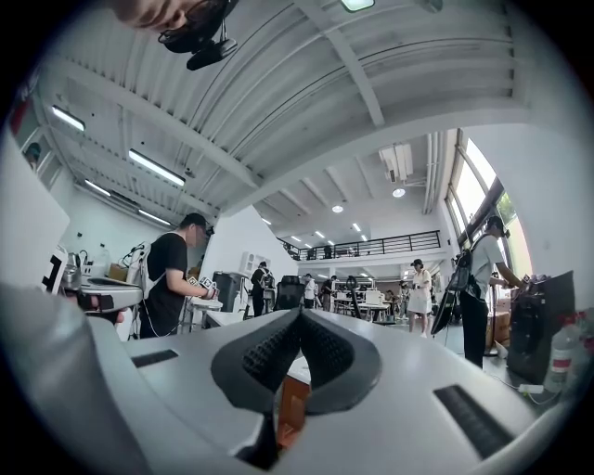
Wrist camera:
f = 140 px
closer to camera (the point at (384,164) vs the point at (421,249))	the point at (384,164)
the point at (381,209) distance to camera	684 centimeters
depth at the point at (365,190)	689 centimeters
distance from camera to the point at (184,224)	94 centimeters
